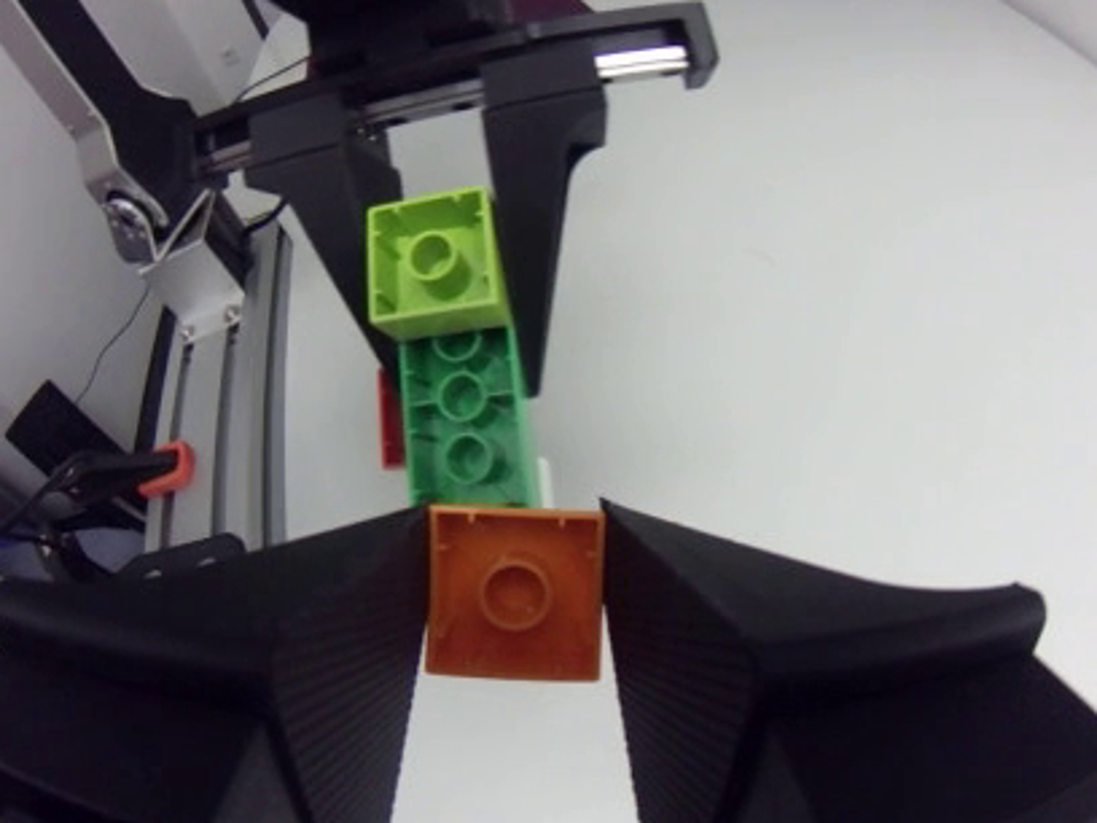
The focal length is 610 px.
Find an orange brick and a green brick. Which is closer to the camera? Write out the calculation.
Orange brick: at (514, 555), depth ~ 10.7 cm
Green brick: at (436, 291), depth ~ 14.8 cm
Compare the depths: 10.7 < 14.8
Closer to the camera: orange brick
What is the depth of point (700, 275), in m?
0.353
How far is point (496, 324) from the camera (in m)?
0.150
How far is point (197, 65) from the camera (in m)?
2.250
